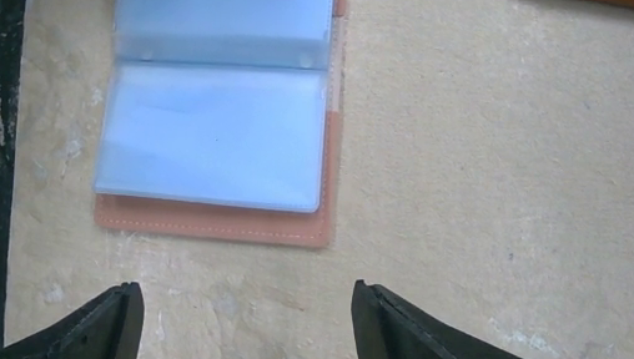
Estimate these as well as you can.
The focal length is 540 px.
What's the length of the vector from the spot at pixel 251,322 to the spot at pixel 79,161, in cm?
About 10.8 cm, straight-line.
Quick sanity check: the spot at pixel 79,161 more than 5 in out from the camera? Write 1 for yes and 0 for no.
1
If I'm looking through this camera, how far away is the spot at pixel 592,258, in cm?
The depth is 23.8 cm.
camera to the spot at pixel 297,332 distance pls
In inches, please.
Looks like 9.3 in.
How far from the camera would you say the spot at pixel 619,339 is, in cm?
That's 23.6 cm.
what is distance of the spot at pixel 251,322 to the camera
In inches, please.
Looks like 9.3 in.
